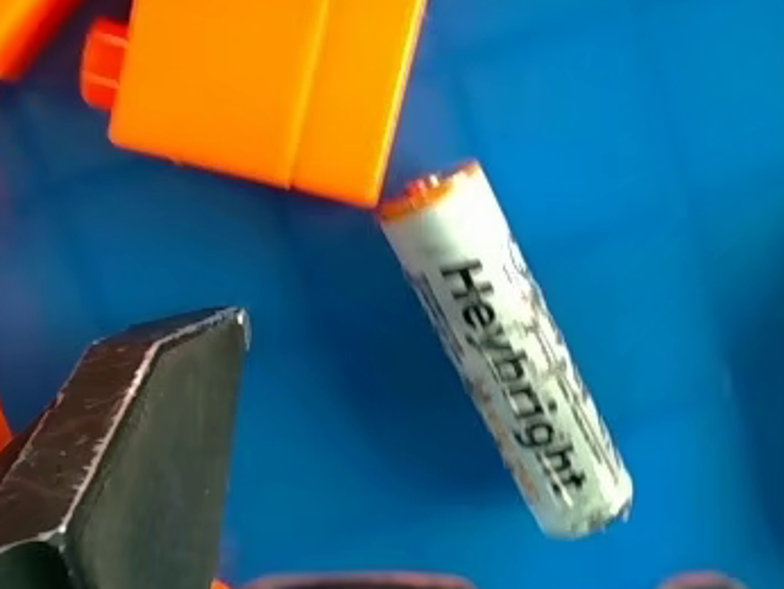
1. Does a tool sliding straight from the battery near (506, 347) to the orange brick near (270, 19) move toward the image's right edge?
no
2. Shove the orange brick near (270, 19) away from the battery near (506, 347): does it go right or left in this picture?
left
